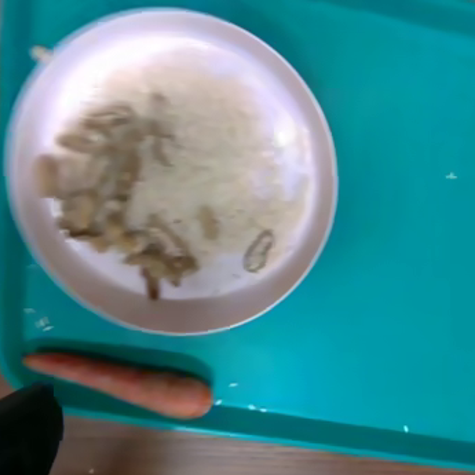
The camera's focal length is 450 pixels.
Horizontal move in the image needed to bring the scraps at (116, 193) to the plate at (307, 193): right.
With respect to the fingertips, the carrot at (116, 383) shows up on the left side of the frame.
The carrot at (116, 383) is the target; the vertical direction the plate at (307, 193) needs to travel in the image is down.
Sliding the scraps at (116, 193) over to the carrot at (116, 383) would move it in the image in this vertical direction: down.
